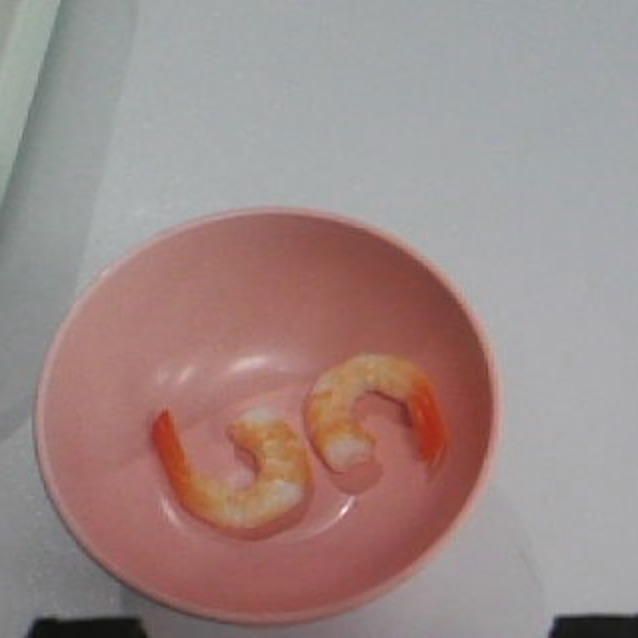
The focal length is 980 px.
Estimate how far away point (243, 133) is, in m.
0.401
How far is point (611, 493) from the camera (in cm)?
33.3
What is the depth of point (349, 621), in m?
0.315
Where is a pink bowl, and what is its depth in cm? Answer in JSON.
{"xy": [233, 309], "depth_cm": 33.0}
